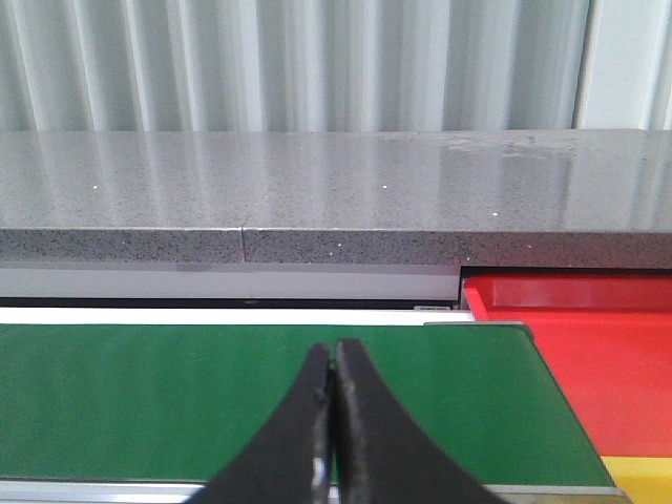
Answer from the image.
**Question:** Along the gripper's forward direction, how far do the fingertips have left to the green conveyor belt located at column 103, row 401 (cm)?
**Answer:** Approx. 16.2 cm.

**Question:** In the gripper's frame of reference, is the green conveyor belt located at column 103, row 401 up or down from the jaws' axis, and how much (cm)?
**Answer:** Down by 13.1 cm.

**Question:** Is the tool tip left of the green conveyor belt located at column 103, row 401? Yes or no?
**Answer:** No.

